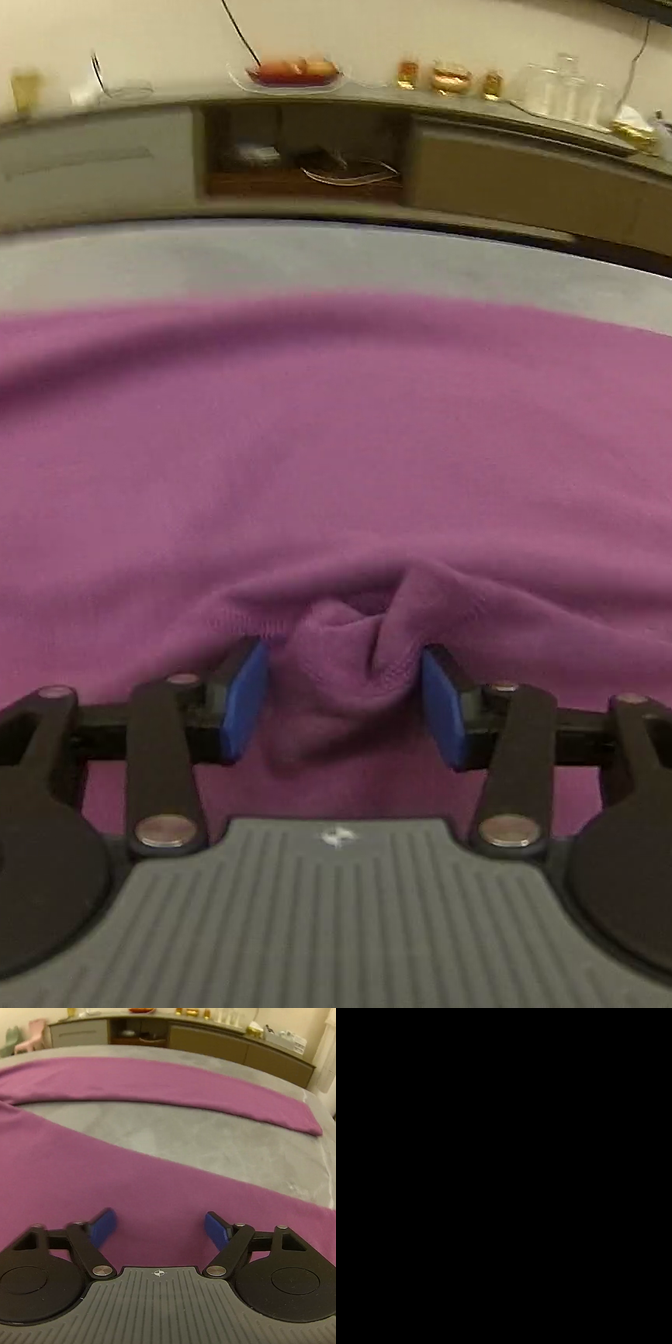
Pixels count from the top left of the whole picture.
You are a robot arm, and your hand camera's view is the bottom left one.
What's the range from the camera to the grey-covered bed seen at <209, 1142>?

21.6 cm.

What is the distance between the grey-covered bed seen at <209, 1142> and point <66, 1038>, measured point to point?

I'd say 166.4 cm.

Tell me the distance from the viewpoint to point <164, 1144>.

Looks like 20.9 cm.

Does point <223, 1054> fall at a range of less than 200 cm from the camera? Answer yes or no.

yes

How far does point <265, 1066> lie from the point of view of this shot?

Roughly 109.7 cm from the viewpoint.

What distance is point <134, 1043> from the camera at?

Depth: 117.9 cm.

